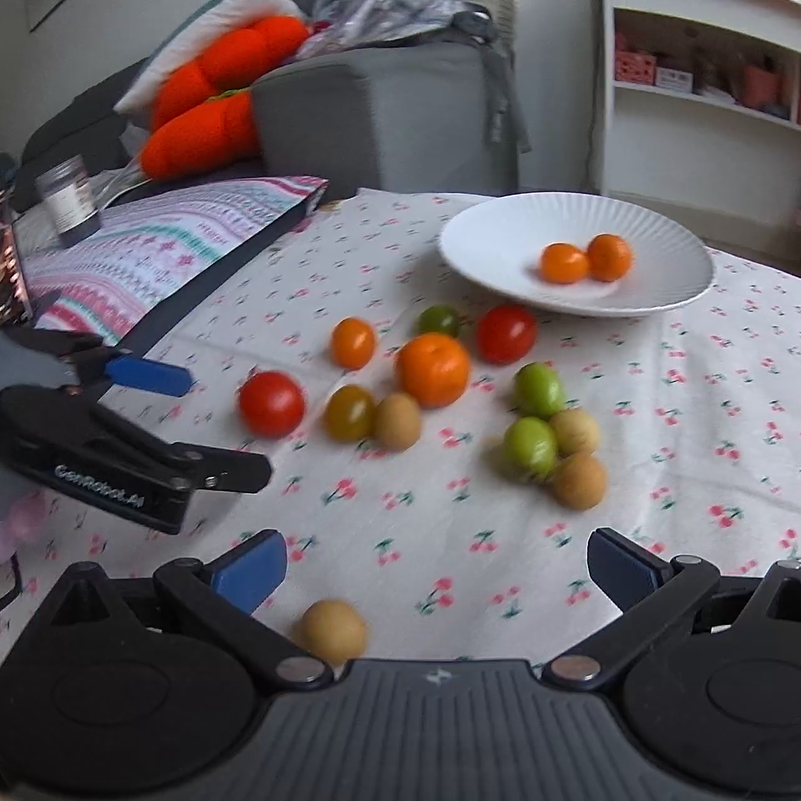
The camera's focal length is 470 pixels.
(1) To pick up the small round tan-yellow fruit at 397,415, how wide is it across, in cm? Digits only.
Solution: 2.5
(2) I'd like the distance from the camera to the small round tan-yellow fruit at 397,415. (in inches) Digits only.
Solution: 9.2
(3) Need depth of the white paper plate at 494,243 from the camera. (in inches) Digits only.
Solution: 14.0
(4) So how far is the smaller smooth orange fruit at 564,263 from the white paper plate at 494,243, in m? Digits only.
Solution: 0.063
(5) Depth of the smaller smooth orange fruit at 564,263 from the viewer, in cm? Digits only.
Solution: 32.2
